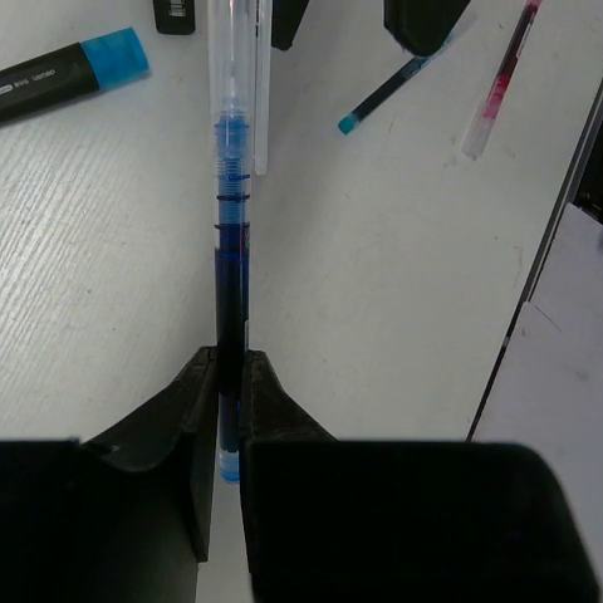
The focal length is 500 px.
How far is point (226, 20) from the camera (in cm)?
11.4
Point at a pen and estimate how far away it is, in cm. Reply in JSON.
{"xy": [233, 258], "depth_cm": 13.3}
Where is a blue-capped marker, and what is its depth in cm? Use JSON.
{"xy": [99, 63], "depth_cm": 27.7}
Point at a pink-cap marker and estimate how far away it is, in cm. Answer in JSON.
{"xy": [488, 113], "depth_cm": 37.1}
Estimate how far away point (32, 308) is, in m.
0.284
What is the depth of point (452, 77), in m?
0.362
